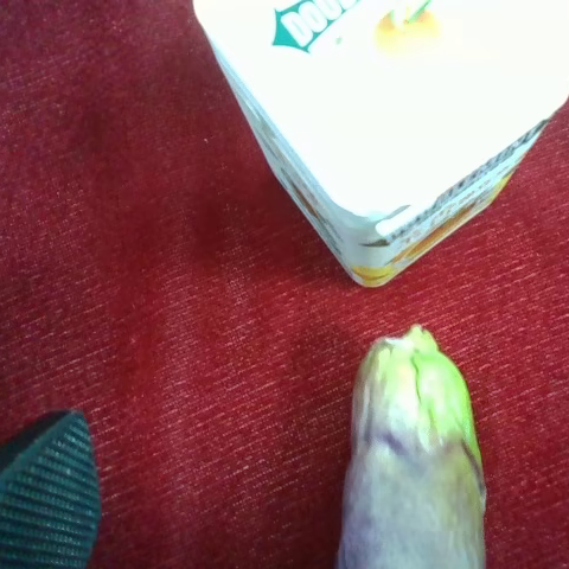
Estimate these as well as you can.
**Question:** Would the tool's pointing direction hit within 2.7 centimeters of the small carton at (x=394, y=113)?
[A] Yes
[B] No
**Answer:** [B] No

